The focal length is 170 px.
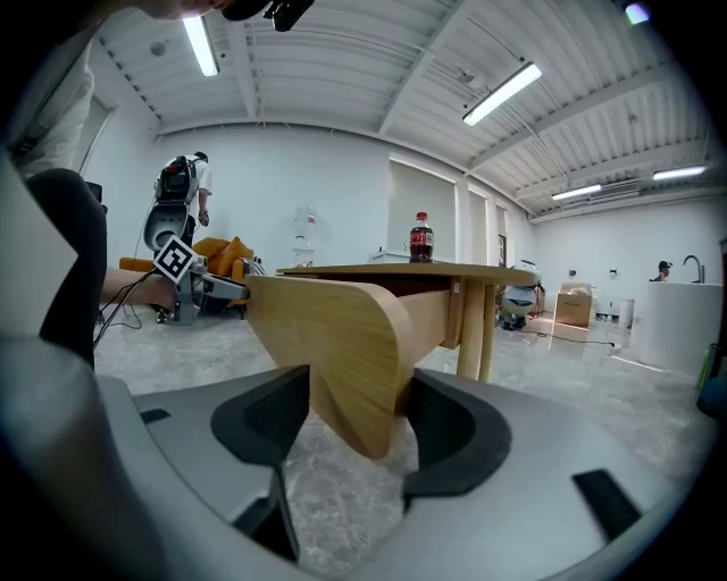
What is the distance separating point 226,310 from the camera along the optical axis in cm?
166.8

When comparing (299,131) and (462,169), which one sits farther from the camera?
(462,169)

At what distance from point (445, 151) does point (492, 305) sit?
3.432 meters

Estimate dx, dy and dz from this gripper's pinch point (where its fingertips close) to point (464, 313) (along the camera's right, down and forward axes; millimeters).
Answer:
(180, -7, 154)

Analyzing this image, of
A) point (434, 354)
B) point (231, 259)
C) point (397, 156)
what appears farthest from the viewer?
point (397, 156)

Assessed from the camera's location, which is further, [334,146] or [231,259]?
[334,146]

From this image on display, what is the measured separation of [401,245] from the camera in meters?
2.575

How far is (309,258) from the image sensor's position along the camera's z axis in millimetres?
1836

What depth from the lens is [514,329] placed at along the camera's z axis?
1.517 metres

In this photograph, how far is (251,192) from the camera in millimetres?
1871

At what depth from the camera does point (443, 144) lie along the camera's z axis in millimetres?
2322

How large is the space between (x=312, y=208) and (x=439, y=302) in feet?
6.661

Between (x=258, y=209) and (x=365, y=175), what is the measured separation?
1571 mm

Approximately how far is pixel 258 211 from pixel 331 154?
1.320 meters

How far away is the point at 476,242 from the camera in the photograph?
10.290 ft

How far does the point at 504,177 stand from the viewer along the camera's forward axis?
107.23 inches

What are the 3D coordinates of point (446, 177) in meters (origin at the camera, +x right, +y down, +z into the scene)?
(1.698, -2.138, 2.831)

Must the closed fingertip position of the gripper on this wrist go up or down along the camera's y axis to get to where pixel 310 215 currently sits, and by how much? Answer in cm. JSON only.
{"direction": "up", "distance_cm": 88.0}

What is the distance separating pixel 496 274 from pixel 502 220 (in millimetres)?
4971

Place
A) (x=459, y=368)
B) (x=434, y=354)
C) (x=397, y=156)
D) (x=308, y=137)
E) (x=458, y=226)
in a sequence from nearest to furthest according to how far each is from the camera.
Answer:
(x=459, y=368) → (x=434, y=354) → (x=308, y=137) → (x=397, y=156) → (x=458, y=226)

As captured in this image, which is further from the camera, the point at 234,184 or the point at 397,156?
the point at 397,156

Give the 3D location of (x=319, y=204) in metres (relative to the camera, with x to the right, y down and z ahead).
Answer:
(-0.538, -1.083, 2.121)

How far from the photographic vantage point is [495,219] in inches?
124.11

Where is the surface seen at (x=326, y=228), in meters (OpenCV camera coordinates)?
(-0.441, -0.754, 2.154)

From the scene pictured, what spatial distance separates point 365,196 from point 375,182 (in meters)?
0.319

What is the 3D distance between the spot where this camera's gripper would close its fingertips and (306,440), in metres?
0.450

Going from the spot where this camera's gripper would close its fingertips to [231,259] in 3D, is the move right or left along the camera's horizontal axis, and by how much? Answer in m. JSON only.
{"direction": "left", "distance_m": 1.236}
